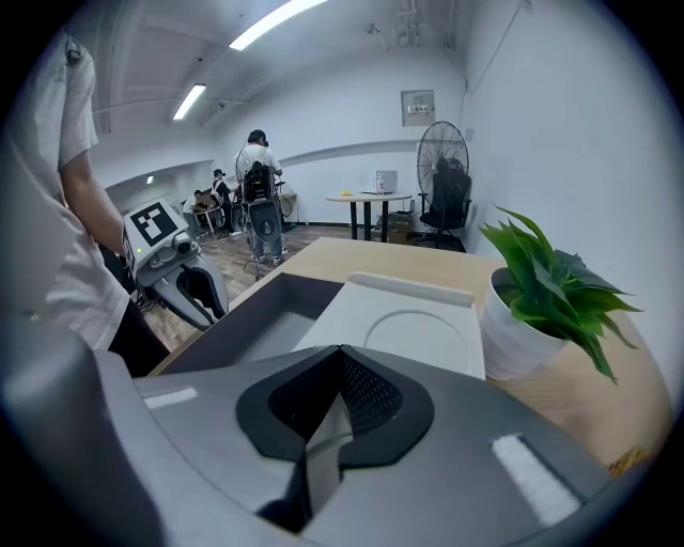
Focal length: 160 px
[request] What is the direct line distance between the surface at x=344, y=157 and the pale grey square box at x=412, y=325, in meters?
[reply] Around 3.02 m.
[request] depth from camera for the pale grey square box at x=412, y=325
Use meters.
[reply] Around 0.13 m.
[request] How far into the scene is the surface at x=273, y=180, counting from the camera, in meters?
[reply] Around 1.43 m.
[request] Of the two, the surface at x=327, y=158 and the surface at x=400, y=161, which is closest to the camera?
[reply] The surface at x=400, y=161.
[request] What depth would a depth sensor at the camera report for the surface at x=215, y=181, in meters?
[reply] Around 2.91 m.
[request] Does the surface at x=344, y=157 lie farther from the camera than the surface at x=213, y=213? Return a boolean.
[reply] False
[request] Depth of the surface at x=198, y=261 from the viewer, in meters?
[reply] Around 0.20 m.
